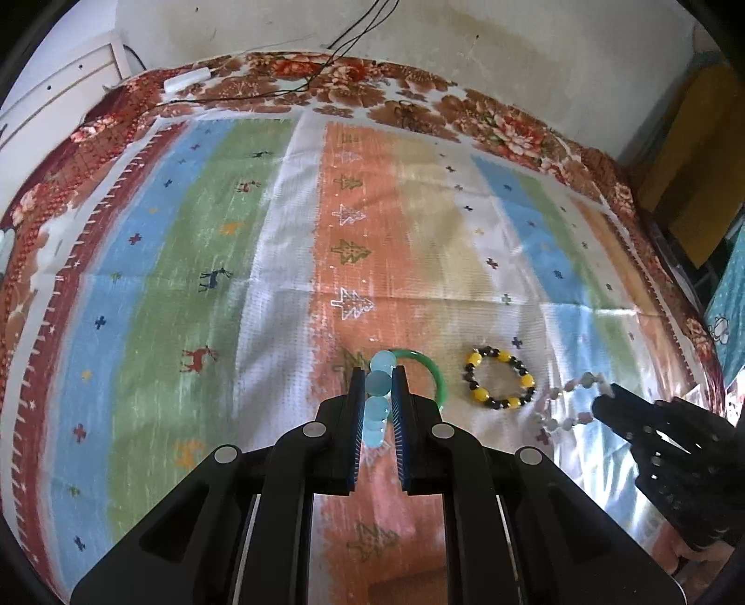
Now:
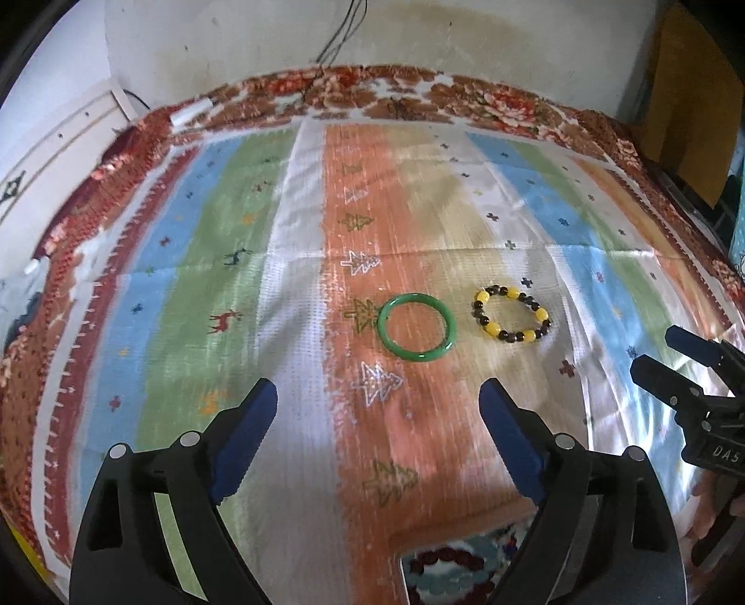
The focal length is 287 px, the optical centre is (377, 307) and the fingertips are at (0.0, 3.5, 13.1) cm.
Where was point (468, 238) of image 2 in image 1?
[466, 288]
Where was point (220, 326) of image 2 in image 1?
[193, 365]
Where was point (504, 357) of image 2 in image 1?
[488, 424]
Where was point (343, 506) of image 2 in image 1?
[328, 563]
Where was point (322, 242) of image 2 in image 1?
[312, 273]
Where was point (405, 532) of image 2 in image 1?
[384, 583]
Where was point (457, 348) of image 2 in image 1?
[445, 414]
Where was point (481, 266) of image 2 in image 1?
[476, 323]
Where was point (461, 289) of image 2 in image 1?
[454, 348]
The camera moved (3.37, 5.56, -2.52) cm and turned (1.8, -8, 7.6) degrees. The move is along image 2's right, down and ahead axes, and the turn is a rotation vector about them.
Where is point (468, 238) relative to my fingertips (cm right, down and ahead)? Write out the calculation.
Same point in image 1: (466, 288)
Lens distortion: too large to triangulate
Depth by eye ≈ 33.5 cm
Right of the camera ≈ 11.2 cm
Down from the camera ≈ -8.5 cm
From the fingertips = (right, down, depth) - fingertips = (11.2, -8.5, 33.5) - (0.0, 3.5, 13.1) = (11.2, -12.0, 20.4) cm
If I closed now, would that point be between the fingertips? no
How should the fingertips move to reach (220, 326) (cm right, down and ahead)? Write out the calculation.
Same point in image 1: (193, 365)
Lens distortion: too large to triangulate
Depth by eye ≈ 24.5 cm
Right of the camera ≈ -15.1 cm
Down from the camera ≈ 1.9 cm
From the fingertips = (right, down, depth) - fingertips = (-15.1, 1.9, 24.5) - (0.0, 3.5, 13.1) = (-15.1, -1.6, 11.4) cm
If I closed now, would that point be between the fingertips? no
